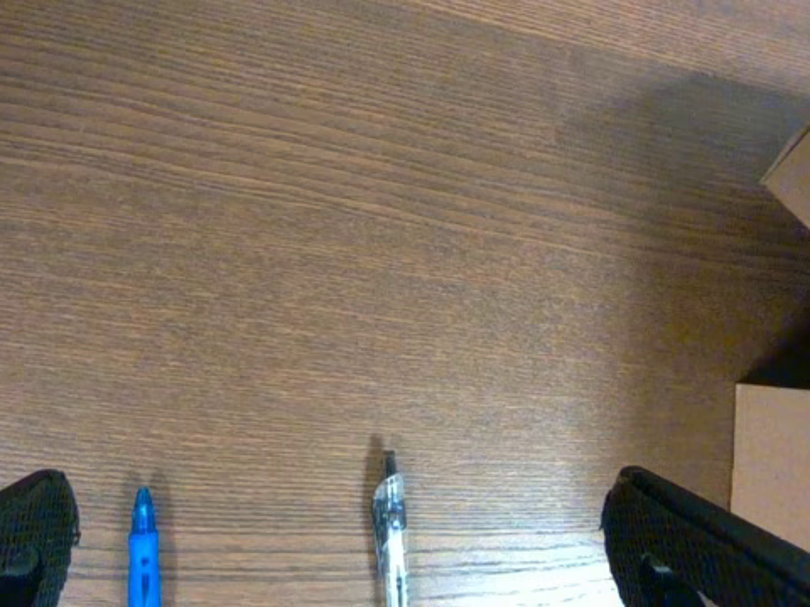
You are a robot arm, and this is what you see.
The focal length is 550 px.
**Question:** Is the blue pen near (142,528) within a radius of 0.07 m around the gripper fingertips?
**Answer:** no

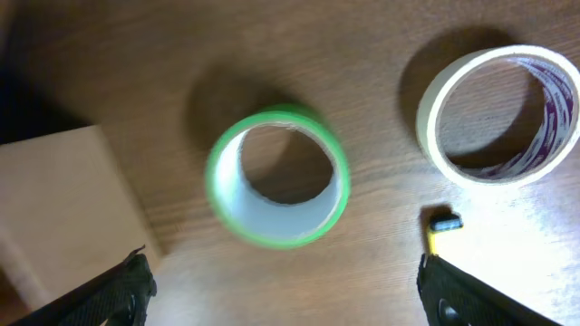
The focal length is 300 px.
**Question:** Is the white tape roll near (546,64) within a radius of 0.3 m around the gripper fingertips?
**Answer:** yes

